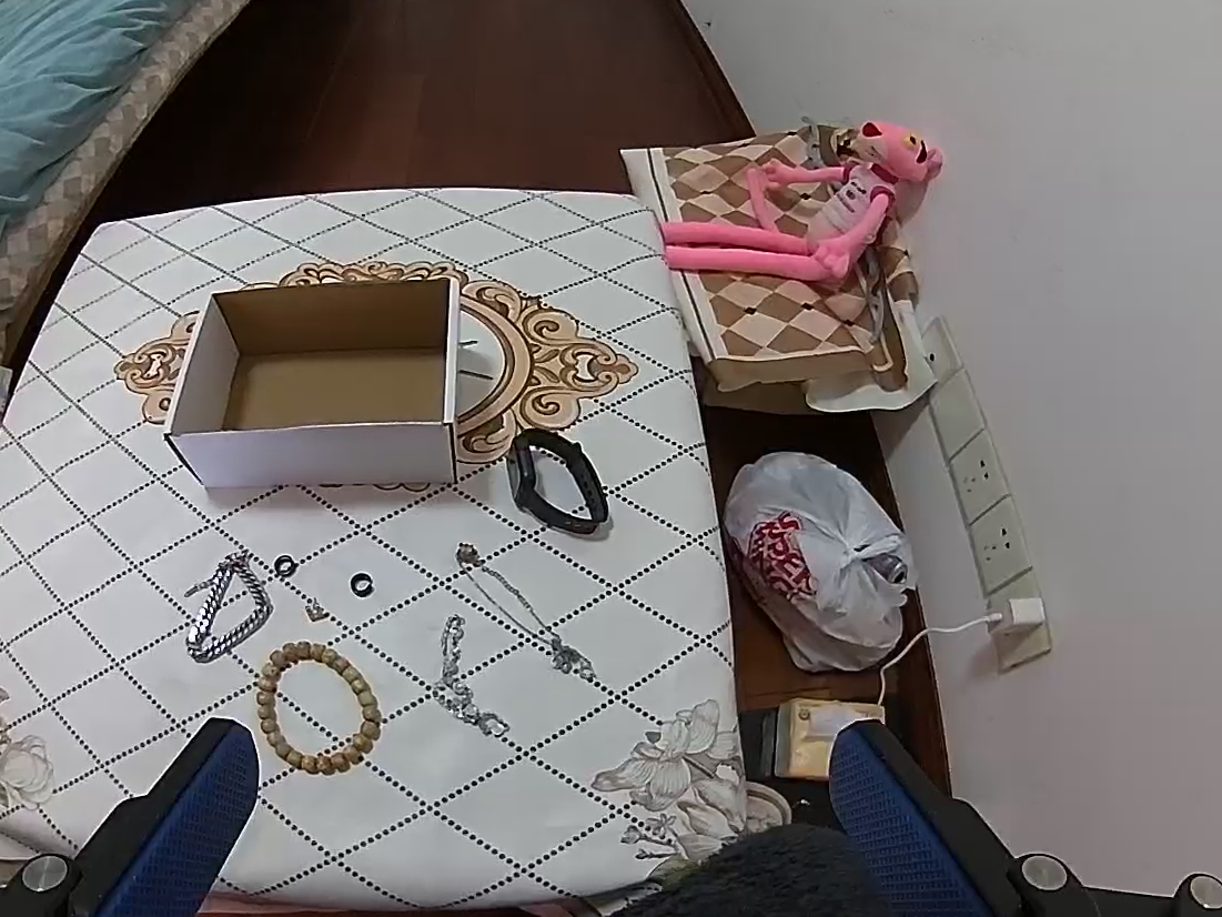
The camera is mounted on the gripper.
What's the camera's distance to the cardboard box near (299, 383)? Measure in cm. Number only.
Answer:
47.6
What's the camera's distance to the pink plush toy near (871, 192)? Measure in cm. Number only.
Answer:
75.6
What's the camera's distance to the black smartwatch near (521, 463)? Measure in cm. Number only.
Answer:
42.4
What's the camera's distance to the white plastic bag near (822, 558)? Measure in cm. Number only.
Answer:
72.7
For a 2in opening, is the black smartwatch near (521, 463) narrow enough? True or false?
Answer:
false
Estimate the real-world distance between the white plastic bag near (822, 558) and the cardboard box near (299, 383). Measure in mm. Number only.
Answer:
572
